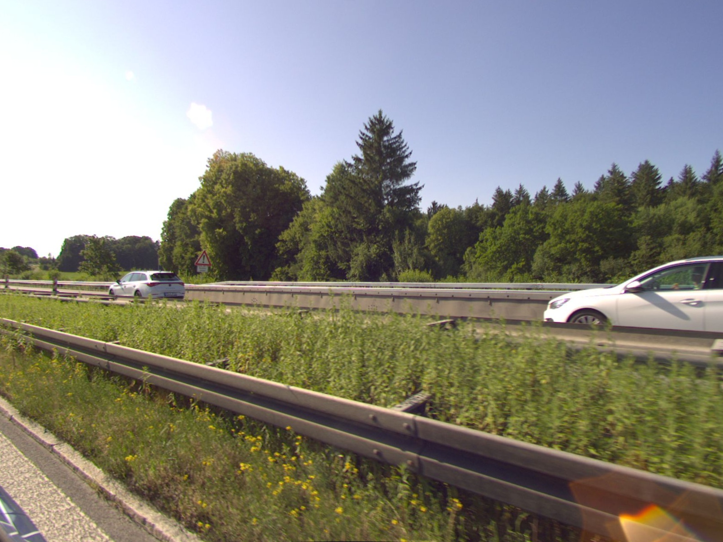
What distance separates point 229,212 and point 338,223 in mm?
27715

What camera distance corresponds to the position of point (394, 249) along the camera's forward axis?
35914mm

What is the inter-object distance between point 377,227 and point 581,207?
48.5 metres

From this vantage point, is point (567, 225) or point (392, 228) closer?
point (392, 228)

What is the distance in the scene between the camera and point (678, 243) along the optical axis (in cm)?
6128

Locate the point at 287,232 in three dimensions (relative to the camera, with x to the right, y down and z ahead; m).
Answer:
(-9.34, -4.72, 56.14)

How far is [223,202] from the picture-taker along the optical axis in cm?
6416

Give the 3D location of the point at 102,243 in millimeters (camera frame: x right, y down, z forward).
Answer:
(-33306, -3434, 57168)

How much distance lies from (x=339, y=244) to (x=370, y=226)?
10.4 ft

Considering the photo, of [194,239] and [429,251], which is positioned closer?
[429,251]

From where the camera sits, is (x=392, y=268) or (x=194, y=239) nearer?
(x=392, y=268)

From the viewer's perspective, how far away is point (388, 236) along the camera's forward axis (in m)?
38.9

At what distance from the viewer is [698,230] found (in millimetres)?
65645

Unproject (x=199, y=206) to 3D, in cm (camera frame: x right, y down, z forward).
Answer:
(-2467, -946, 6772)

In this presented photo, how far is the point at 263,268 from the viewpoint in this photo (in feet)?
210

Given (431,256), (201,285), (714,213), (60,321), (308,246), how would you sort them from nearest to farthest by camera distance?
(60,321) → (201,285) → (431,256) → (308,246) → (714,213)

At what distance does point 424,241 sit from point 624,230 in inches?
1851

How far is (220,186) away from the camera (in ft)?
217

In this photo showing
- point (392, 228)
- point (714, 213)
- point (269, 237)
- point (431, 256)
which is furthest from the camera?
point (714, 213)

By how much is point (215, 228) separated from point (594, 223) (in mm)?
57264

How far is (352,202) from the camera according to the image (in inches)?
1571

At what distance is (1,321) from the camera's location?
25.3 feet

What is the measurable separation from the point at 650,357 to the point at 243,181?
66.8 metres
